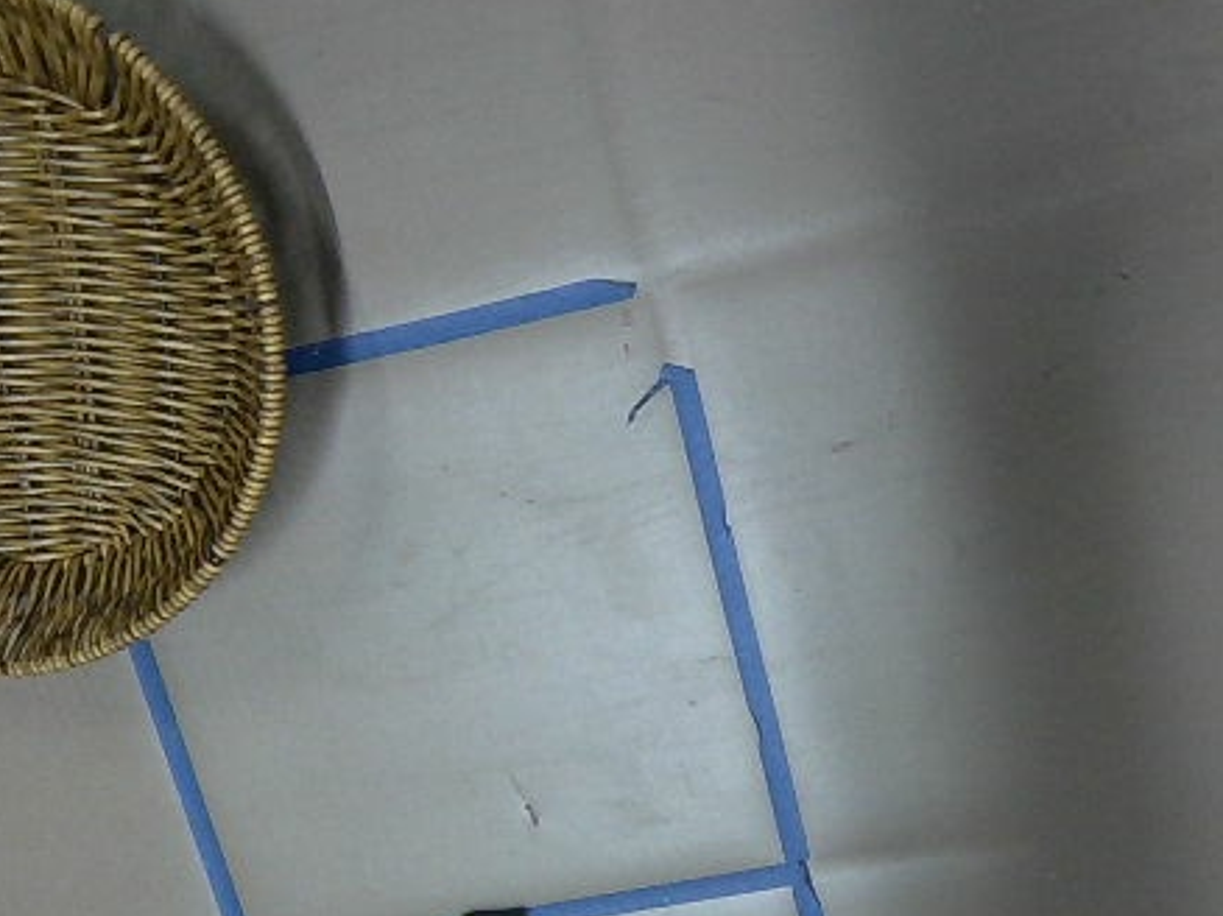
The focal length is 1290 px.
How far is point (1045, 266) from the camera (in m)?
0.45
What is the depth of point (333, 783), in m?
0.52
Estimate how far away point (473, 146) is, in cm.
45.5
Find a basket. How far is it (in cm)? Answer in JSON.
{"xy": [90, 328], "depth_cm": 47.6}
